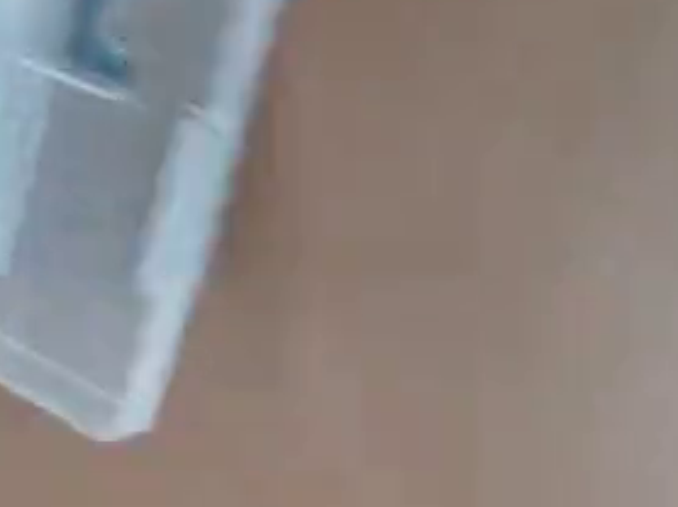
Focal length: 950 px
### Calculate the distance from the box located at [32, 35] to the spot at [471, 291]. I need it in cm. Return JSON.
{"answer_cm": 20.2}

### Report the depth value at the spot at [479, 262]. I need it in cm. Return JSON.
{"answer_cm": 39.8}

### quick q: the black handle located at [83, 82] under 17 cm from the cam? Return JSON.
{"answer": null}

